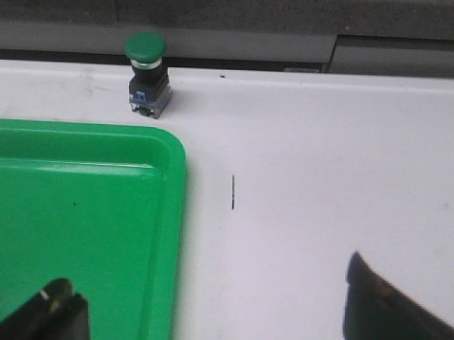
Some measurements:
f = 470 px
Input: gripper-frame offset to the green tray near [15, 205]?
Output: left by 165mm, down by 88mm, forward by 266mm
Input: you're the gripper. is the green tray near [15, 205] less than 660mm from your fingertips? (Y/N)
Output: Y
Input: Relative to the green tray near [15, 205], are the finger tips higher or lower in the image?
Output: lower
